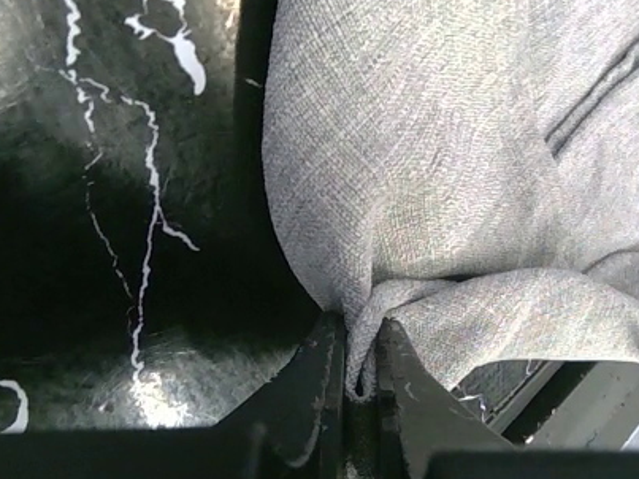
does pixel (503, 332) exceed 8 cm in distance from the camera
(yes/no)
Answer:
yes
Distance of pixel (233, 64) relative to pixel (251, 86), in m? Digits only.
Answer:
0.006
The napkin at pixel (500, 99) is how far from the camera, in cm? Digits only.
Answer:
17.2
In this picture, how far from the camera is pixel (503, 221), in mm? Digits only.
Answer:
183
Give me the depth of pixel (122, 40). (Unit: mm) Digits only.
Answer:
106
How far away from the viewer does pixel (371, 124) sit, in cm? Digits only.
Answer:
13.7
